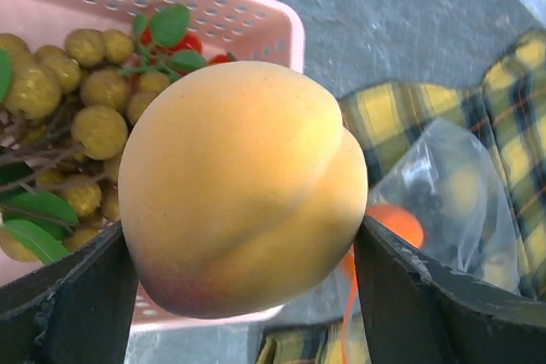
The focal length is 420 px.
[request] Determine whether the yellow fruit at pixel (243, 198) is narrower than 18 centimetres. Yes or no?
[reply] yes
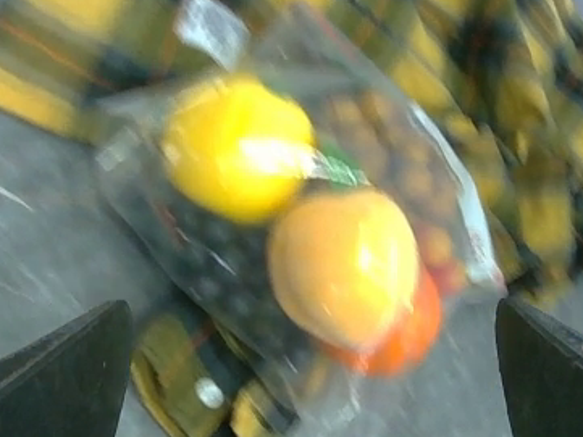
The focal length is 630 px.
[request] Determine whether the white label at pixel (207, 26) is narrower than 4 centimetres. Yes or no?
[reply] no
